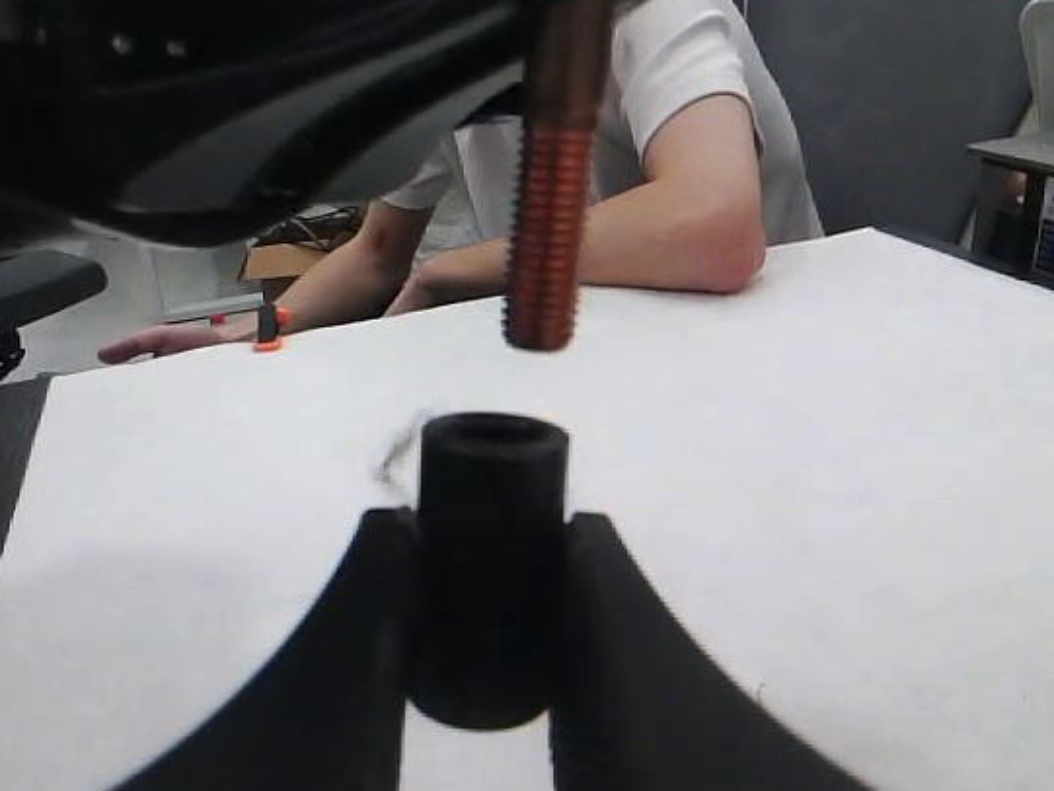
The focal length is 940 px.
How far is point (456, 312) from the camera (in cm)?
62.1
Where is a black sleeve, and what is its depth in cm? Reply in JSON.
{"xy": [489, 497], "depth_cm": 9.9}
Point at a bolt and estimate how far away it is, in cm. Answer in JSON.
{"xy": [548, 221], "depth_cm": 9.9}
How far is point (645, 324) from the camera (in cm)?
57.4
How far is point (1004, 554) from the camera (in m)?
0.34
